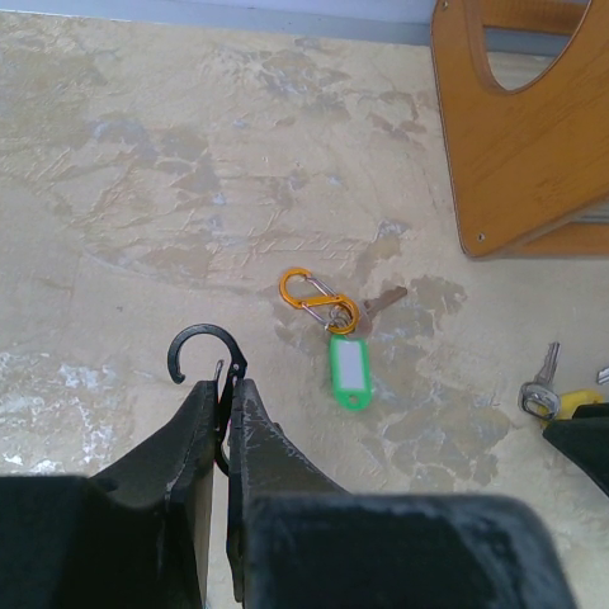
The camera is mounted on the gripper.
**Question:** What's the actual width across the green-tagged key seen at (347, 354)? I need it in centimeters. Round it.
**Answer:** 2

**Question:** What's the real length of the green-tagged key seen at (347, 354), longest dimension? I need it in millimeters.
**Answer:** 40

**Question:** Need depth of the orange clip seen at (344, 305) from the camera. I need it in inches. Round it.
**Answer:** 12

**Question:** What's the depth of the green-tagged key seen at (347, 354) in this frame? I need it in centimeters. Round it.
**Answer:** 29

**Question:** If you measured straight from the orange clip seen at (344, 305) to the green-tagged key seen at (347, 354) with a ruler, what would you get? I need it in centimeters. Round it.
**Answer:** 3

